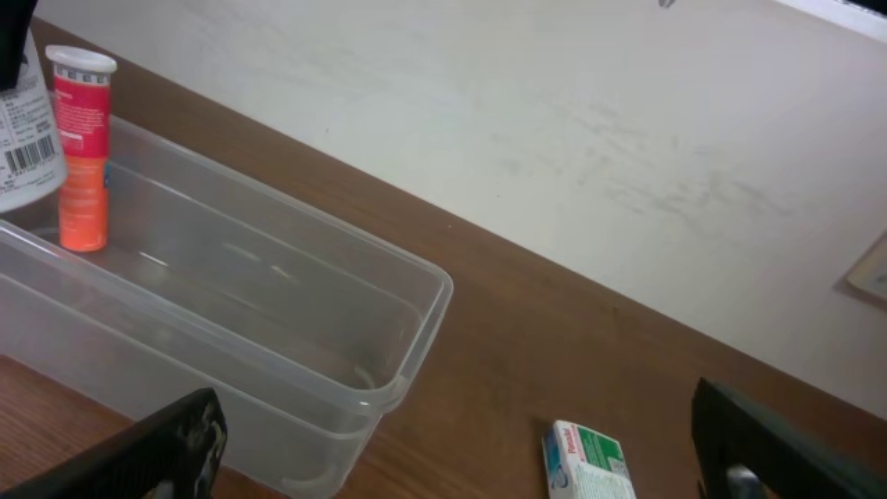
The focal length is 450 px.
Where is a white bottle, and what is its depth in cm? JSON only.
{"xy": [32, 157], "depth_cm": 24.0}
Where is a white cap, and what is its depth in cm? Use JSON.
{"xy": [75, 57], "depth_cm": 27.0}
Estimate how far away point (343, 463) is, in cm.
22.0
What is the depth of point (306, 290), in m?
0.325
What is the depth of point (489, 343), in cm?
42.1
